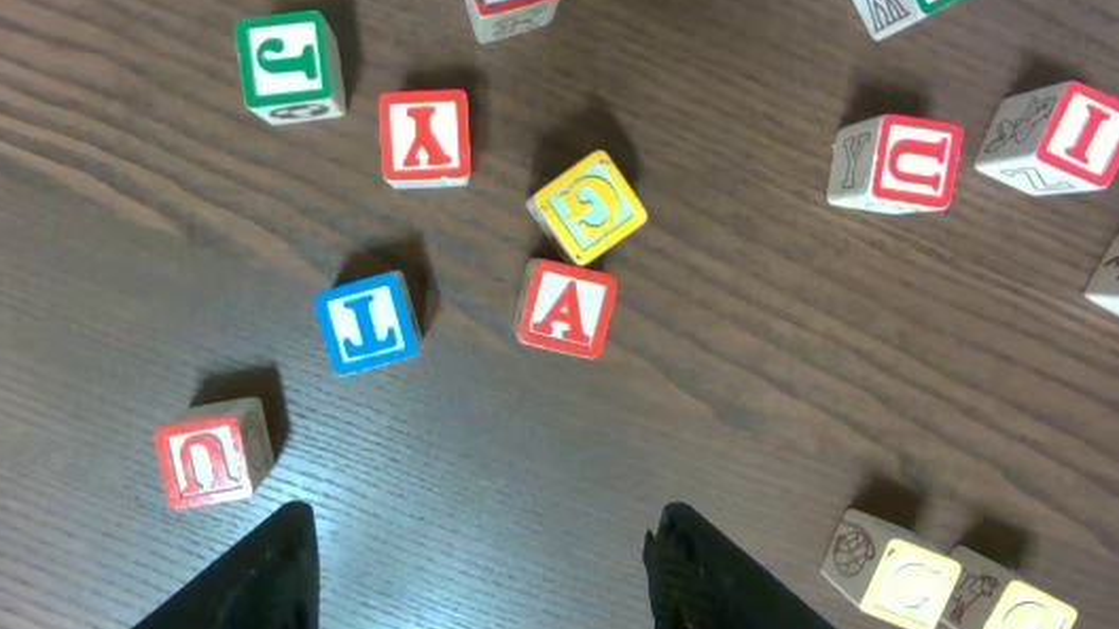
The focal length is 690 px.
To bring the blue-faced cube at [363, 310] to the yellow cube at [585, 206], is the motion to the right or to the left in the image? right
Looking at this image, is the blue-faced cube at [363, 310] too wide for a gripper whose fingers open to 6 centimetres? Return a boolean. false
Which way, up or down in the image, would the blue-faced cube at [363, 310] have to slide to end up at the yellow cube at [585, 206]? up
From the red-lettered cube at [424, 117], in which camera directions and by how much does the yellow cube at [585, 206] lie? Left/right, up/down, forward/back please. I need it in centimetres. right by 5.5 centimetres, down by 3.0 centimetres, forward by 0.4 centimetres
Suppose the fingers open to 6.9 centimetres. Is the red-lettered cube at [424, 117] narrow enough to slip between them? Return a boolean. true
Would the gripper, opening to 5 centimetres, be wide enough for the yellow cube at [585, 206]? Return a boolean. true
